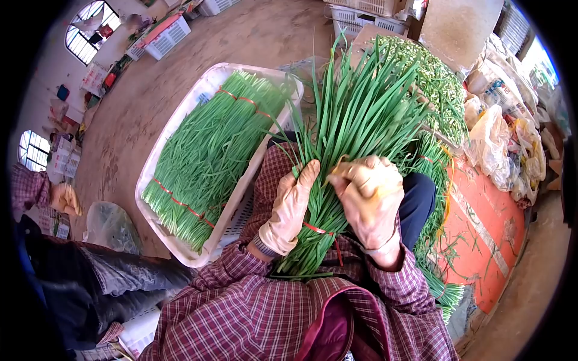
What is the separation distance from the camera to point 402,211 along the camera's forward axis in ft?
1.250

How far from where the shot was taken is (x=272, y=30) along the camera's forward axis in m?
1.161

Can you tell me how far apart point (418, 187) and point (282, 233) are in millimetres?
338

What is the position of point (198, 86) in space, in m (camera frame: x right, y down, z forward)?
(-0.406, -0.404, 0.634)

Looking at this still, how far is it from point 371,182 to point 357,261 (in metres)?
0.241

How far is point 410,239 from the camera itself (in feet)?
1.163

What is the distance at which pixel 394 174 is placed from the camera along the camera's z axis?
0.205 metres

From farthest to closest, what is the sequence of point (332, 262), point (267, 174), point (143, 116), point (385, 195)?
point (143, 116)
point (267, 174)
point (332, 262)
point (385, 195)

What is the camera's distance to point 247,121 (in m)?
0.562

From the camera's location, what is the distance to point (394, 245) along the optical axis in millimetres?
227

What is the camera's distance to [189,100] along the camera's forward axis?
0.630 metres

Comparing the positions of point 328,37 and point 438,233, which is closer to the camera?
point 438,233

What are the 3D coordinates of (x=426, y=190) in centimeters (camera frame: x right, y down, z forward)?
(31.3, 2.0, 35.7)

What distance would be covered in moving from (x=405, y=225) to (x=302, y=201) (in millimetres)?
280

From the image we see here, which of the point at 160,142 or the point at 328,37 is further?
the point at 328,37

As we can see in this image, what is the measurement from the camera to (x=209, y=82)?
0.670m

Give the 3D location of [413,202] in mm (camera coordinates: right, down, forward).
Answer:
(281, 49, 368)

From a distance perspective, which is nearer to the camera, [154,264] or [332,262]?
[332,262]

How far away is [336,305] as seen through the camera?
19.1 centimetres

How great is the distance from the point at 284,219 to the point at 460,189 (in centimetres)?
94.3

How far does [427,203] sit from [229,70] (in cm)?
81.6

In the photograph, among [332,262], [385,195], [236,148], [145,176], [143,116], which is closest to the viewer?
[385,195]

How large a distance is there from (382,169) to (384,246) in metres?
0.109
